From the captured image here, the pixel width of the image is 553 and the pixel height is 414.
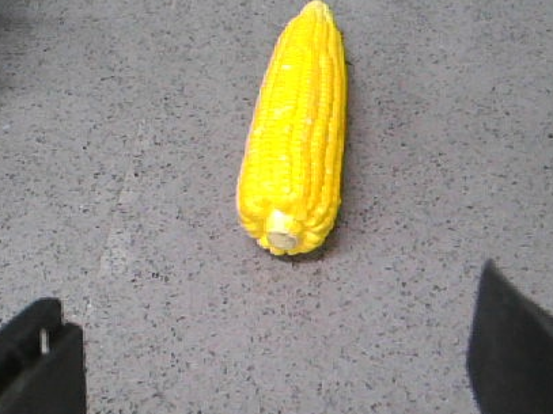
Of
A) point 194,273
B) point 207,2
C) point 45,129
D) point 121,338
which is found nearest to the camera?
point 121,338

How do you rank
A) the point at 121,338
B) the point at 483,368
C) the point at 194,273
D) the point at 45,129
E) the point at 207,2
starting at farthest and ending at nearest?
the point at 207,2 > the point at 45,129 > the point at 194,273 > the point at 121,338 > the point at 483,368

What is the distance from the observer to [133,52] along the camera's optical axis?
1.417 ft

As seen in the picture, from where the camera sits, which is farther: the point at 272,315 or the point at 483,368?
the point at 272,315

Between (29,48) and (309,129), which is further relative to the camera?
(29,48)

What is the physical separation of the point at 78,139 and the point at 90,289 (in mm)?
102

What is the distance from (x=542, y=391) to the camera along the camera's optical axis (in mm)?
92

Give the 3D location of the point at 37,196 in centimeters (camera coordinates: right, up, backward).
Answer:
(-13.0, 0.6, -36.2)

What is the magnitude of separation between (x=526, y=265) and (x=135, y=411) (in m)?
0.197

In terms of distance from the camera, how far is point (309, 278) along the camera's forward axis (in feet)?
1.087

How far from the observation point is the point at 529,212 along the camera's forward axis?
1.161 ft

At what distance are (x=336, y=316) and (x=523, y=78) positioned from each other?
204 mm

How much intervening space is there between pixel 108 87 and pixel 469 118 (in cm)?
22.1

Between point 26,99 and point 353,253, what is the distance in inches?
8.76

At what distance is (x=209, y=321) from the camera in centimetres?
31.8

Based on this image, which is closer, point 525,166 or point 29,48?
point 525,166

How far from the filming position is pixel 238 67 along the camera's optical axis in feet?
1.386

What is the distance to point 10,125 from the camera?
1.289ft

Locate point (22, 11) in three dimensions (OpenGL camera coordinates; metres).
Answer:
(-0.178, 0.137, -0.457)

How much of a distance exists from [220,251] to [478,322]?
9.28 inches

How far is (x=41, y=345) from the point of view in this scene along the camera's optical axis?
9.9cm

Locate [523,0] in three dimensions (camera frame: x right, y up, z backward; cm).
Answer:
(17.0, 14.2, -45.8)

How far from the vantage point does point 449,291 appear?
327mm
